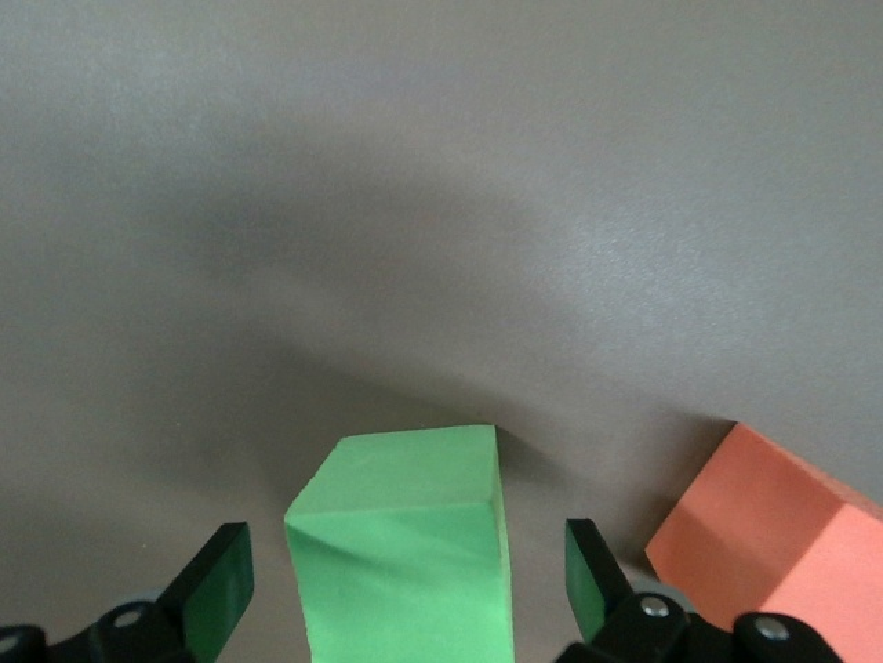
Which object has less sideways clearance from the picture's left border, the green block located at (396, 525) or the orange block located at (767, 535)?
the green block
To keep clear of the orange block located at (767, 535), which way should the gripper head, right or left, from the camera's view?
left
